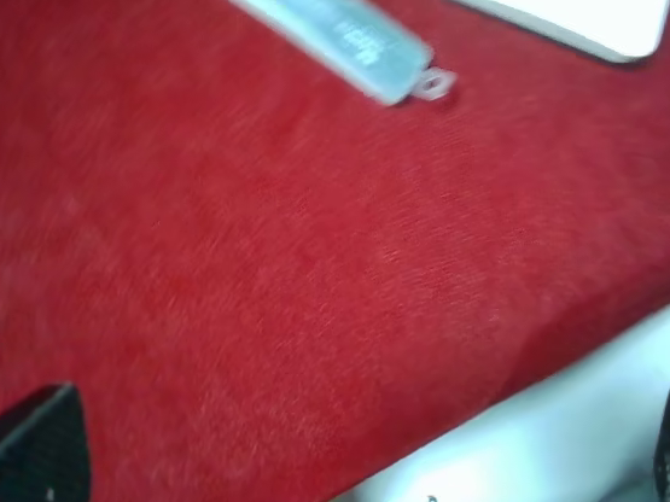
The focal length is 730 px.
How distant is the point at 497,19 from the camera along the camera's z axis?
0.44m

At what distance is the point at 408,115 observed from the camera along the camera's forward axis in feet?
1.38

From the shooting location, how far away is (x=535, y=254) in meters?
0.42

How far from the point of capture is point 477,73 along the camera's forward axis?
0.43 meters

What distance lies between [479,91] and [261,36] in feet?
0.43

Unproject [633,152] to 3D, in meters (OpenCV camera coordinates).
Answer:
(0.177, -0.058, 0.437)

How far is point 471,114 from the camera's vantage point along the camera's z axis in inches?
16.80

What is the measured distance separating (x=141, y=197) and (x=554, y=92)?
0.25 meters

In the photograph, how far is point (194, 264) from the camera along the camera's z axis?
1.269 feet

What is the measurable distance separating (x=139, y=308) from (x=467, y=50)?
238 millimetres

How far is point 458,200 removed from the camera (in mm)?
416

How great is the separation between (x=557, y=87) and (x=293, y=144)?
16.3cm

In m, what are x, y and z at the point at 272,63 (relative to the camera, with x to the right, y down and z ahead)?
(-0.035, -0.106, 0.413)

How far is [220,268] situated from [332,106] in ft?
0.37

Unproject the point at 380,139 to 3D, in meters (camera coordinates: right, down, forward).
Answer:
(0.026, -0.063, 0.415)

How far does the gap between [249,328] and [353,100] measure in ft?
0.46

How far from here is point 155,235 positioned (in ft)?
1.27

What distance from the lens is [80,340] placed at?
372 mm
